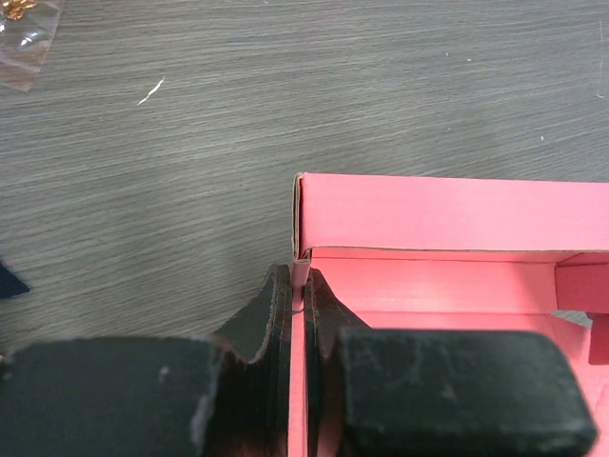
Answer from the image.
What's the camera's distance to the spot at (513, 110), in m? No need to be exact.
0.31 m, roughly.
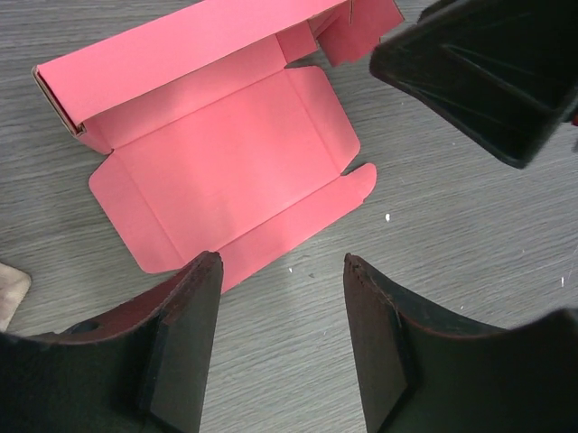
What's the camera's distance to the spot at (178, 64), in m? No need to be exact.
0.13 m, roughly.
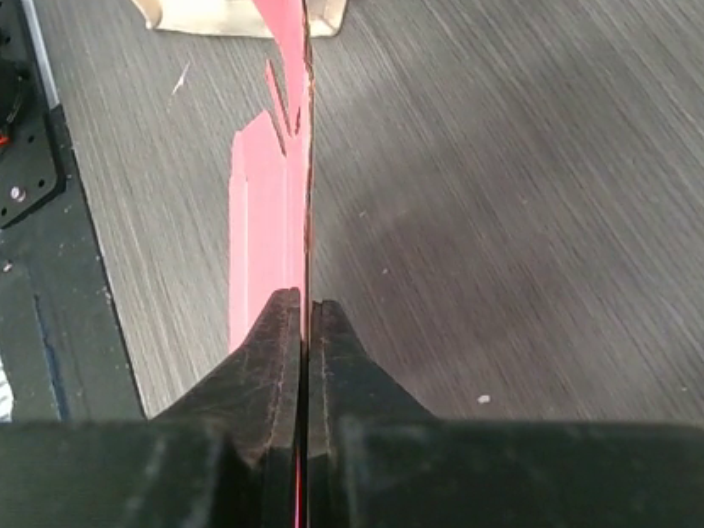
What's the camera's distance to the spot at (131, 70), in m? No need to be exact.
0.45 m, roughly.
